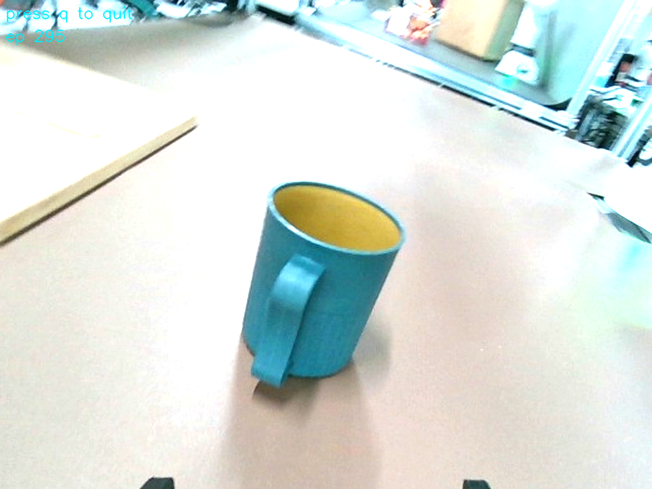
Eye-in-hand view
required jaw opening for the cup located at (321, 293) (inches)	3
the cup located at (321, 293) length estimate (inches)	5
